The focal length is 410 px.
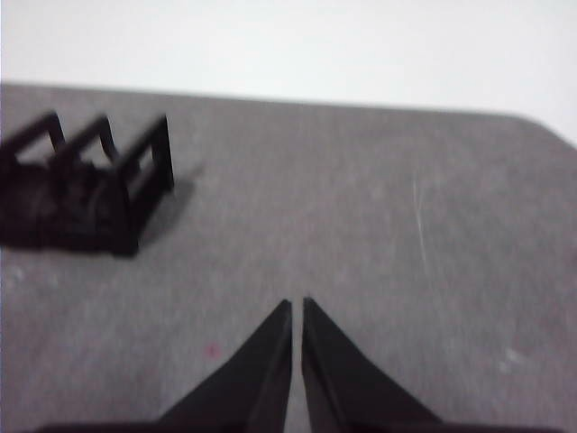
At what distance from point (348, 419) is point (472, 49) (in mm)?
720

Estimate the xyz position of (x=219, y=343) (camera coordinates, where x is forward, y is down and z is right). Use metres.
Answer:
(0.258, 0.081, -0.048)

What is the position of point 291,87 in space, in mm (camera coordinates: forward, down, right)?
(690, -218, -7)

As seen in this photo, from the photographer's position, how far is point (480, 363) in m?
0.26

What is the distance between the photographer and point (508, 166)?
1.736 ft

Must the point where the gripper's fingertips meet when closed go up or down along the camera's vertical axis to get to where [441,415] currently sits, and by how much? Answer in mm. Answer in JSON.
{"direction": "down", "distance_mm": 82}

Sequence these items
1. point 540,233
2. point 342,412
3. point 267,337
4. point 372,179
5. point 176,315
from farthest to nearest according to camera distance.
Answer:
point 372,179 → point 540,233 → point 176,315 → point 267,337 → point 342,412

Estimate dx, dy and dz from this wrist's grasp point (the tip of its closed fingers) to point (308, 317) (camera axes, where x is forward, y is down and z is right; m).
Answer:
(-0.016, -0.003, 0.002)

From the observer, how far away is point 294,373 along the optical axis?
0.796 feet

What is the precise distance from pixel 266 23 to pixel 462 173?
14.97 inches

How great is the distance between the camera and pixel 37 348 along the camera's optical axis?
0.24 meters

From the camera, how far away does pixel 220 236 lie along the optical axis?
35.0 cm

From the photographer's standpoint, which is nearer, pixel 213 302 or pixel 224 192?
pixel 213 302

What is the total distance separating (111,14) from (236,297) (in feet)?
1.83

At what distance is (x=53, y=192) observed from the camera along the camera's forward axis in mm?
299

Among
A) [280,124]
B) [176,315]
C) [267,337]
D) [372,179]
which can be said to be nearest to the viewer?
[267,337]

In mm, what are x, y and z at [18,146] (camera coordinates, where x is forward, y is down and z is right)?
(320, -54, -217)

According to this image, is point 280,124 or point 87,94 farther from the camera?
point 87,94

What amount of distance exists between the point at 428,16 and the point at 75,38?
0.56 metres

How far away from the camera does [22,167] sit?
39.4 cm

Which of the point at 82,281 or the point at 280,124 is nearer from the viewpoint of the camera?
the point at 82,281

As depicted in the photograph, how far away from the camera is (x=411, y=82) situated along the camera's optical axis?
68.8 centimetres

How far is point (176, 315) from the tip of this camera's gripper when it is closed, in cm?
17.6

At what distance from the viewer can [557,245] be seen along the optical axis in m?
0.38

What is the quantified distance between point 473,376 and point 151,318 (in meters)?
0.21

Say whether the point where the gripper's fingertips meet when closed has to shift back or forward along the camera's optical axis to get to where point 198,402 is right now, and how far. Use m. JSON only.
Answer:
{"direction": "back", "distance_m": 0.051}

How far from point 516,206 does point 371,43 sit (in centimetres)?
36.2
